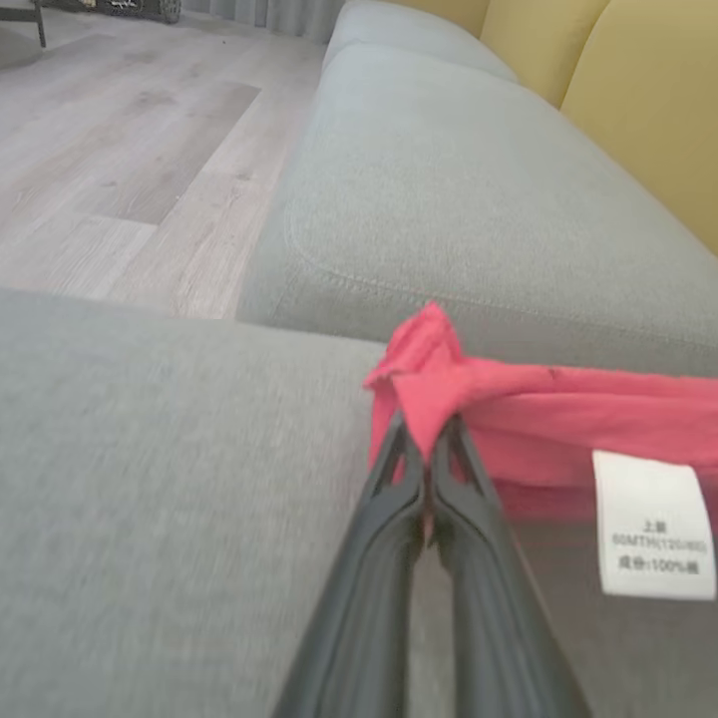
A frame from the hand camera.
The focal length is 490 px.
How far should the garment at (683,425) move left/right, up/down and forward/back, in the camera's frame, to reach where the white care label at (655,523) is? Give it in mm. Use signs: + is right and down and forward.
-16, +20, -18
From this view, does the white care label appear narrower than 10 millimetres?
no
